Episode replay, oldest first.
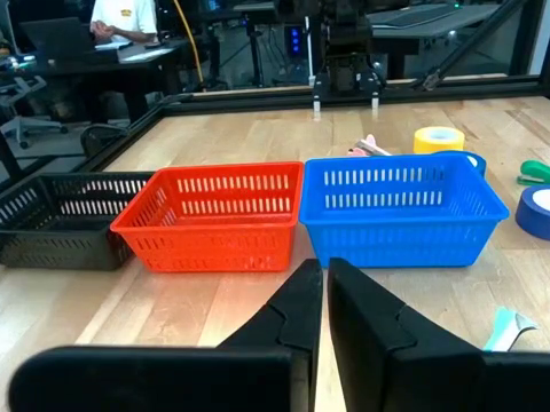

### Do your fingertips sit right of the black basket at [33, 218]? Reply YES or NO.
YES

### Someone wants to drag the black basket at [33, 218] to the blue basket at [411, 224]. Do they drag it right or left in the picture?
right

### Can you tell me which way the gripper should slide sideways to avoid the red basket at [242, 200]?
right

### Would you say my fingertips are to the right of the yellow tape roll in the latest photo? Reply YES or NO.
NO

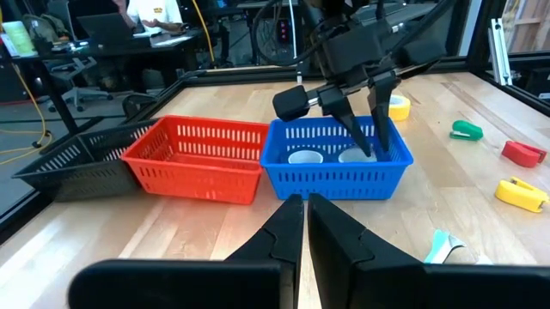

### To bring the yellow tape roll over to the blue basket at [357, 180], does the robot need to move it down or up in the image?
down

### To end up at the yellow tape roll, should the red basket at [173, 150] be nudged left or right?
right

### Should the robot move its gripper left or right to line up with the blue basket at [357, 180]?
right

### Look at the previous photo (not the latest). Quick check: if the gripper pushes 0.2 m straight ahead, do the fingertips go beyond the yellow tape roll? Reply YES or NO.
NO

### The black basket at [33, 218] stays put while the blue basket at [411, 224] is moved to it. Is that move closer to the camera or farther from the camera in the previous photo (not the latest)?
farther

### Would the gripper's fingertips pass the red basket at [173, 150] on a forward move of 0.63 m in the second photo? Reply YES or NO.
YES

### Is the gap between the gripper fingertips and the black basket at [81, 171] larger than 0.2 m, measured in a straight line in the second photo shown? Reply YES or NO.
YES

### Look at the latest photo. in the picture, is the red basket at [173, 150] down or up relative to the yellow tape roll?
down

